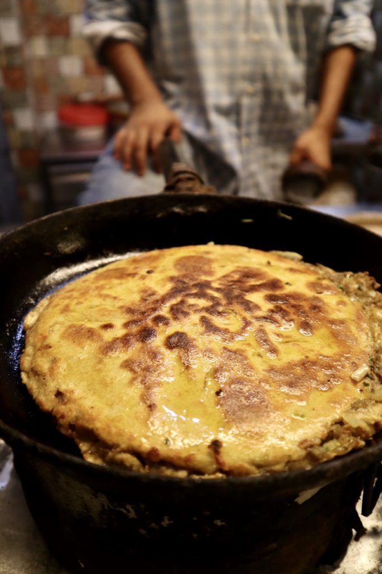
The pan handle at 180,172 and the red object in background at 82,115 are 48 inches apart.
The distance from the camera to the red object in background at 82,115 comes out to 87 inches.
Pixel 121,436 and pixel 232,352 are 7 inches apart.
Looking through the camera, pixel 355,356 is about 34 inches away.
